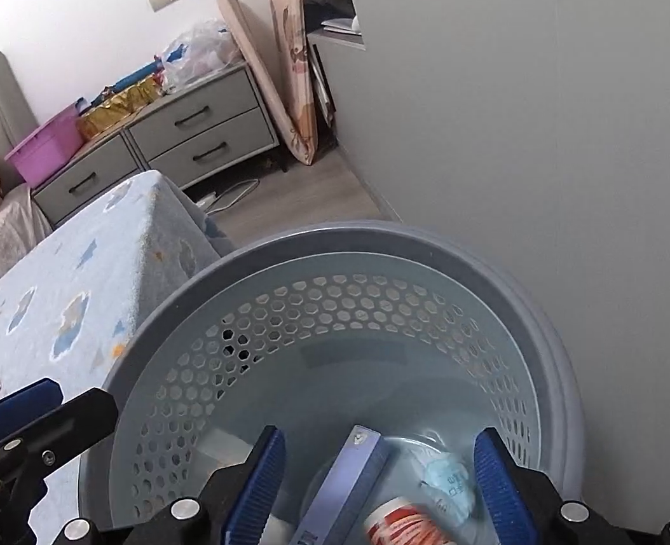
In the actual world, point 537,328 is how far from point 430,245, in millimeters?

roughly 78mm

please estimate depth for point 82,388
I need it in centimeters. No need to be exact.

roughly 26cm

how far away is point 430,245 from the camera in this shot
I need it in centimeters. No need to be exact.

roughly 21cm

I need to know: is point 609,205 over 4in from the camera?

yes

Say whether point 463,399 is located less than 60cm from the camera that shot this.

yes

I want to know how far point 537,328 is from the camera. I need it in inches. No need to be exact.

roughly 6in

